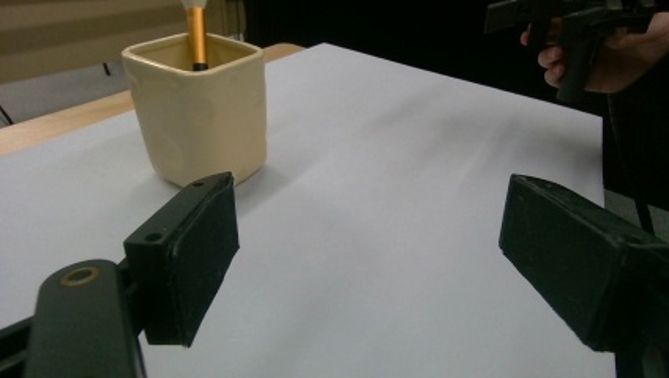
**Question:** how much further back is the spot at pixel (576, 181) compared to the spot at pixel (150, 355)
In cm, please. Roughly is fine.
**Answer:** 18

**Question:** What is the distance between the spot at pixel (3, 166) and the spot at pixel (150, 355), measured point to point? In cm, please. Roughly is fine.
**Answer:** 25

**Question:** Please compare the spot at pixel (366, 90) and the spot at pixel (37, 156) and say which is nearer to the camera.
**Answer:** spot at pixel (37, 156)

